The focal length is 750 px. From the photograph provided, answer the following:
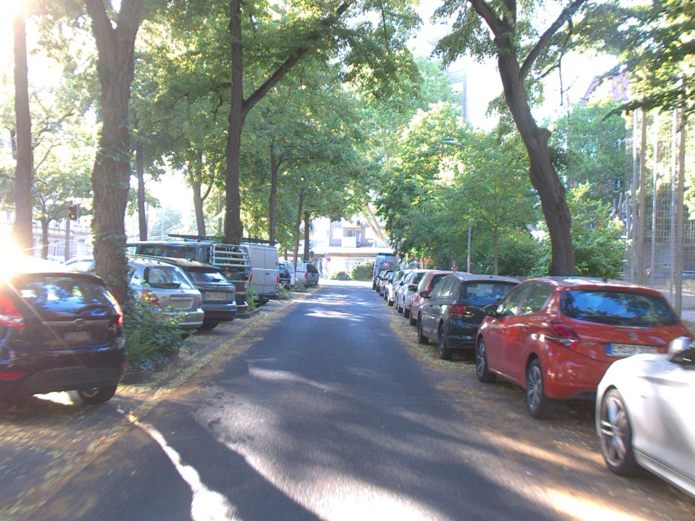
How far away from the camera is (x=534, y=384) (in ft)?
27.0

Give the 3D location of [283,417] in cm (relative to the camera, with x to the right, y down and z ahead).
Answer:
(-64, 150, 750)

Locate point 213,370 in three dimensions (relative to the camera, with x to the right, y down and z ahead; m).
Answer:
(-1.94, 1.52, 10.84)

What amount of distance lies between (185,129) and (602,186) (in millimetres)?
47250

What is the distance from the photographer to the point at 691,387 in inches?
190

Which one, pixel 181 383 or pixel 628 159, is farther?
pixel 628 159

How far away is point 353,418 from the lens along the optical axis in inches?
296

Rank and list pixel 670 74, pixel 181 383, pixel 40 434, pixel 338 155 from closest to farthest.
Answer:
pixel 40 434
pixel 181 383
pixel 670 74
pixel 338 155

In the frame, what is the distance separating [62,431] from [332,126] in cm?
3237

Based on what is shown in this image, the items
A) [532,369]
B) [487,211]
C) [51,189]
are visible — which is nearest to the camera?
[532,369]

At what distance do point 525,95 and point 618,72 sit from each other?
32.8ft

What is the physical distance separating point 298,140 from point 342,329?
69.3 feet

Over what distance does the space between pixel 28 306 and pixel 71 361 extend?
2.05 ft

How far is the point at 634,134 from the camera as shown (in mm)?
23614

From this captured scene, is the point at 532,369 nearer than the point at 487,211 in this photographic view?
Yes

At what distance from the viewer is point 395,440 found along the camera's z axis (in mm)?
6617

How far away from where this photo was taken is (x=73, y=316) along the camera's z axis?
23.5 ft

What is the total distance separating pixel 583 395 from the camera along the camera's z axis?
7.66 m

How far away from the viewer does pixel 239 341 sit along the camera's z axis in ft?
50.3

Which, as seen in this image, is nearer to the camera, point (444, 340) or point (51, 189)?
point (444, 340)

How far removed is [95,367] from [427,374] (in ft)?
17.0

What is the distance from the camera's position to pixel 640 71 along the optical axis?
39.5 ft

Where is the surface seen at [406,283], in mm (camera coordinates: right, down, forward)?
(1879, 692, 23849)
